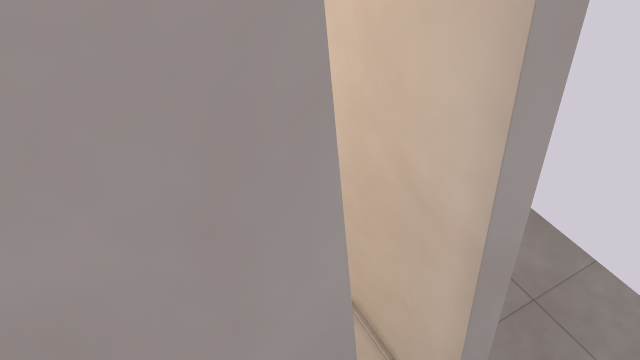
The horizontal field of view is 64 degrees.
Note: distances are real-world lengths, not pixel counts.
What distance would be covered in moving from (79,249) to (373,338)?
1136mm

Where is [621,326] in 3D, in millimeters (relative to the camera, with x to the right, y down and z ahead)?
(803, 390, 1360)

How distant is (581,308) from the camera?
140.8cm

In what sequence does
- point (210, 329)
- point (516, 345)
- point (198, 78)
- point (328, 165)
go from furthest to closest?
point (516, 345)
point (210, 329)
point (328, 165)
point (198, 78)

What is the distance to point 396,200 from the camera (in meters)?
0.93

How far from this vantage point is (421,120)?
29.25 inches

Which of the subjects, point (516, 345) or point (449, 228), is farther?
point (516, 345)

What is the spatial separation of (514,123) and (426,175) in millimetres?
231

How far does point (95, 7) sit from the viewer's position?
0.956ft

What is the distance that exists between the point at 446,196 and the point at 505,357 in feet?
2.52

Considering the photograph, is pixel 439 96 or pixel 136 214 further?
pixel 439 96

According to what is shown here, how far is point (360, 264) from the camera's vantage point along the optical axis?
128.5cm

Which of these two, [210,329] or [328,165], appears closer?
[328,165]

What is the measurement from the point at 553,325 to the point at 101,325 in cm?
127.4

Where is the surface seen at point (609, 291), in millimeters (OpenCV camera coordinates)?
(814, 314, 1437)

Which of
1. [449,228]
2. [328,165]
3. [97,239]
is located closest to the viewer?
[97,239]

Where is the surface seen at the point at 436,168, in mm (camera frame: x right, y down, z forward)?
(173, -17, 761)

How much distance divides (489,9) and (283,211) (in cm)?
30.1

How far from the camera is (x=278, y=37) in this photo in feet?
1.19

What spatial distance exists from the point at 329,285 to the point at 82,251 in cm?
28.4

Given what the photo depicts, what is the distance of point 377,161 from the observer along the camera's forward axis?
36.95 inches

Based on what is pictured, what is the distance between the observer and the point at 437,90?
0.68 metres

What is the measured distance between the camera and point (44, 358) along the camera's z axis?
0.43 meters
